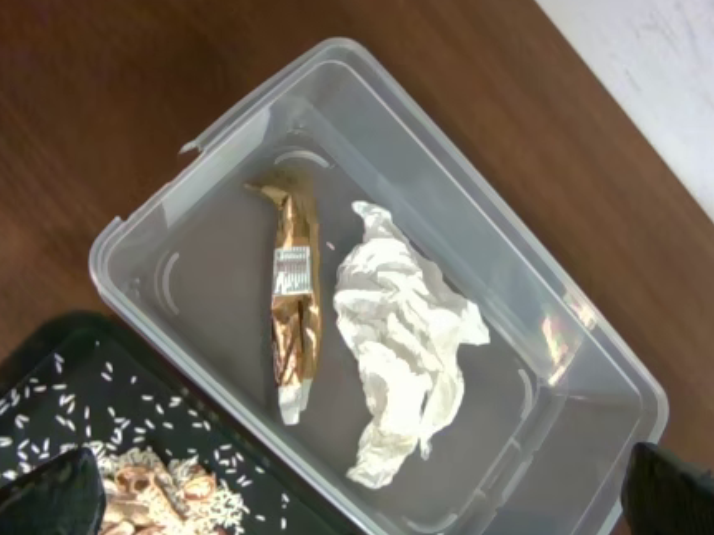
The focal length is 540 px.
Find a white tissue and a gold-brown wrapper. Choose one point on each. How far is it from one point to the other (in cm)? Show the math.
White tissue: pixel (400, 343), depth ≈ 35.3 cm
Gold-brown wrapper: pixel (292, 300), depth ≈ 34.0 cm
Gap in the image plane ≈ 7.4 cm
Depth gap = 35.3 − 34.0 = 1.3 cm
Distance = √(gap in the image plane² + depth gap²) = √(7.4² + 1.3²) = 7.5 cm
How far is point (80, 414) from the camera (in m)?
0.320
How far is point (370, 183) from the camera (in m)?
0.394
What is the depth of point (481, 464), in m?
0.411
